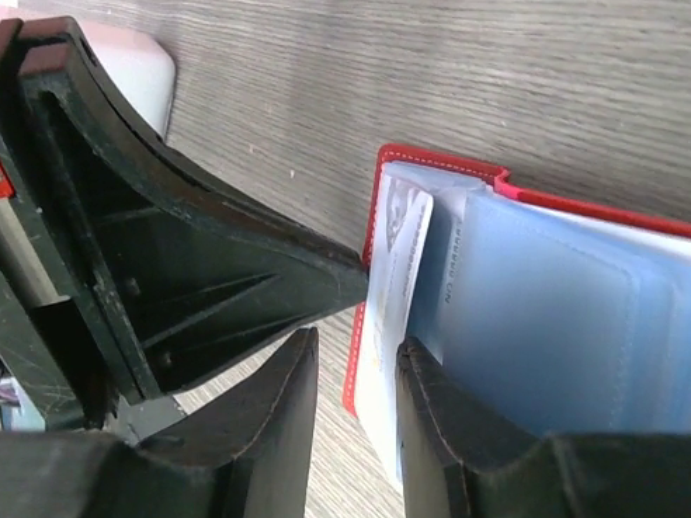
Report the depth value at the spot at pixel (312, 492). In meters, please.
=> 0.244 meters.
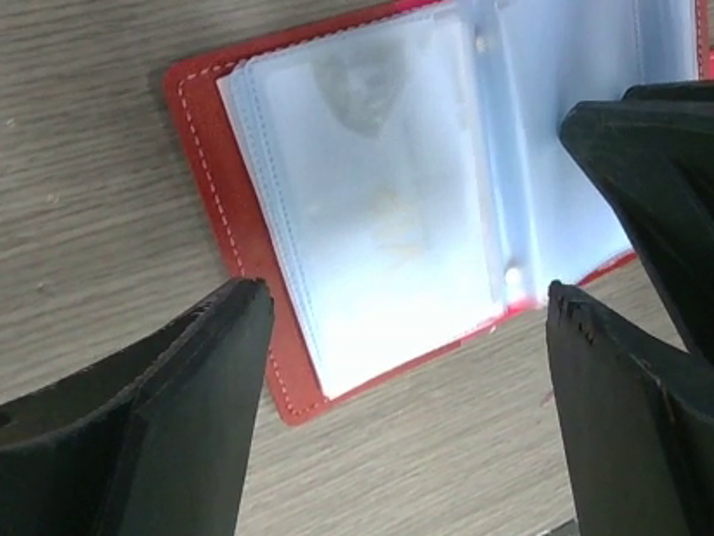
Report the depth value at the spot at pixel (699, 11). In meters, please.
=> 0.192 meters.
